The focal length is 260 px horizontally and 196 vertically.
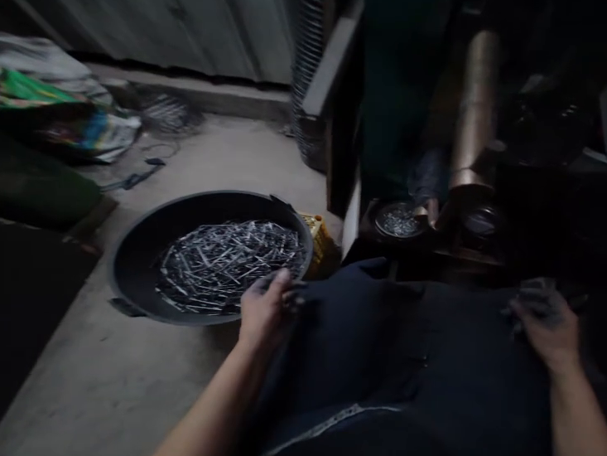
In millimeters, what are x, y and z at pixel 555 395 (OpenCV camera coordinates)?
(310, 282, 227)

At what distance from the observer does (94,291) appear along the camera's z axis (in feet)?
3.84

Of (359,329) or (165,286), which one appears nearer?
(359,329)

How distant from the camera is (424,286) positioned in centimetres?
43.2

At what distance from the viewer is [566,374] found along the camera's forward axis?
21.7 cm

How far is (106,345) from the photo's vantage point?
3.607 ft

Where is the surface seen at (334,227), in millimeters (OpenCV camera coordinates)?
(132, 0, 1096)

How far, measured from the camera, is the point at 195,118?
145.3 cm

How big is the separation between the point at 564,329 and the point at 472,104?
37.0 centimetres

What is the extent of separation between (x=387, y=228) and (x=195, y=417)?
0.68 m

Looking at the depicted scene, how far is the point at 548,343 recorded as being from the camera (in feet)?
0.79

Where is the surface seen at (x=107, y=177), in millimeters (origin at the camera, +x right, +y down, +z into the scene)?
(-779, -269, 1451)

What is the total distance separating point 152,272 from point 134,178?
2.269 feet

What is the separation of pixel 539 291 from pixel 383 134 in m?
0.51

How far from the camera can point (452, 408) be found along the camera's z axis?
1.049 feet

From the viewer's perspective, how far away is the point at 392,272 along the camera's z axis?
0.85 meters

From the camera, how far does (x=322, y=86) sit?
347mm

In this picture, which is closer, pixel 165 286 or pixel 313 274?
pixel 165 286

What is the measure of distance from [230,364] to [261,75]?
1369 mm

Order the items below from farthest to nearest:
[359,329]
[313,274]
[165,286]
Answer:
[313,274]
[165,286]
[359,329]

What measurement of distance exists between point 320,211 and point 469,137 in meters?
0.96

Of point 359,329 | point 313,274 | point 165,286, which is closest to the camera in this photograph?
point 359,329
